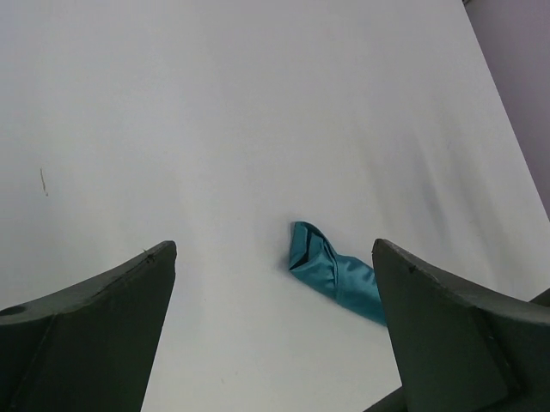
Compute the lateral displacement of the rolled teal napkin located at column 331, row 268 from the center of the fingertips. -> 0.060 m to the right
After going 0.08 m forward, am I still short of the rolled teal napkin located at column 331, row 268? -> Yes
